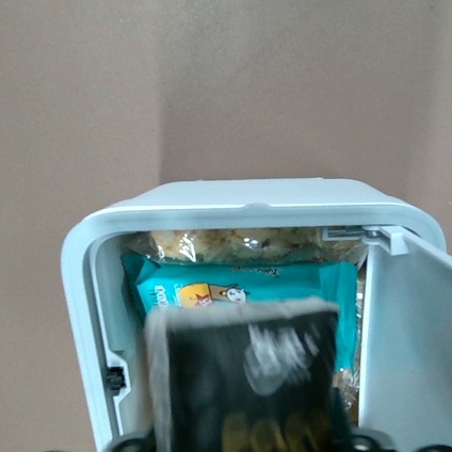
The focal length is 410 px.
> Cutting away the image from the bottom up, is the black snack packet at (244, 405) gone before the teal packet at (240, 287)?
Yes.
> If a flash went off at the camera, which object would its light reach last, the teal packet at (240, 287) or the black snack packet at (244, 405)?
The teal packet.
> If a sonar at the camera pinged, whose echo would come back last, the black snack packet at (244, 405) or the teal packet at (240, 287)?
The teal packet.
